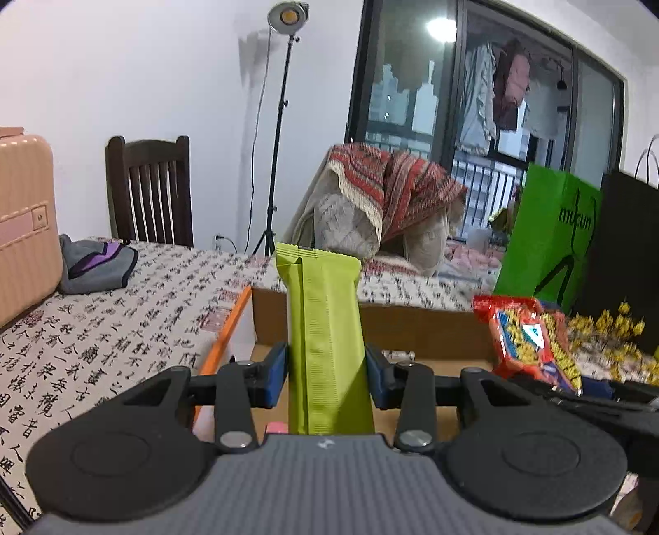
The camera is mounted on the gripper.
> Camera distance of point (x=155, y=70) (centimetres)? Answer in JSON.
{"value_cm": 65.6}
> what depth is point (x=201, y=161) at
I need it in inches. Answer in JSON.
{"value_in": 45.4}
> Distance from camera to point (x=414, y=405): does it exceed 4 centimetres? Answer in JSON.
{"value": true}
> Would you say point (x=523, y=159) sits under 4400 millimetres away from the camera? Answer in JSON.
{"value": true}
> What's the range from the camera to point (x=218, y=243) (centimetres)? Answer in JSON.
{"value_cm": 151.9}
